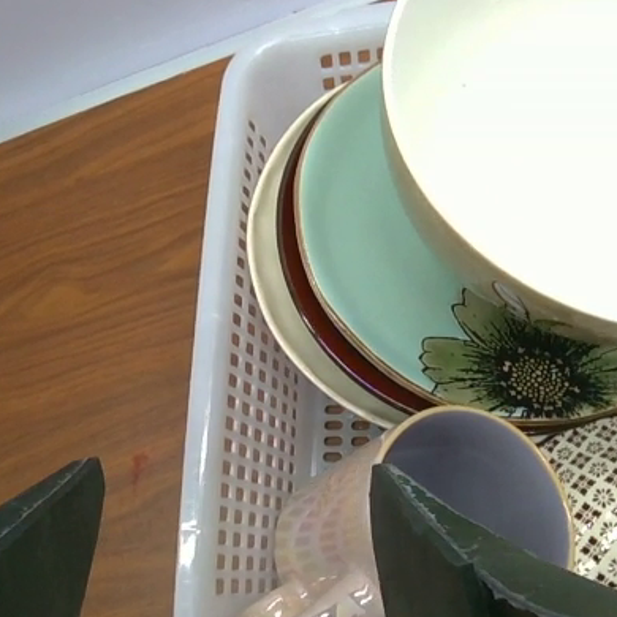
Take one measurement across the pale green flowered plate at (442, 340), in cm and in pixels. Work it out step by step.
Actual size ~ 17.2 cm
Opposite edges: (303, 152), (601, 413)
Size in the image = sqrt((601 - 303)**2 + (413 - 152)**2) = 396 px
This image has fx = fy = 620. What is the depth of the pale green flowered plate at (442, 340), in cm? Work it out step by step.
Distance = focal length * actual size / size in the image = 620 * 17.2 / 396 = 26.9 cm
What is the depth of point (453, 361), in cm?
27.2
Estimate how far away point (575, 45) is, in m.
0.252
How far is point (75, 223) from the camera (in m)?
0.455
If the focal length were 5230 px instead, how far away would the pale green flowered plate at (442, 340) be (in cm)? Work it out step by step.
Distance = focal length * actual size / size in the image = 5230 * 17.2 / 396 = 227.2 cm
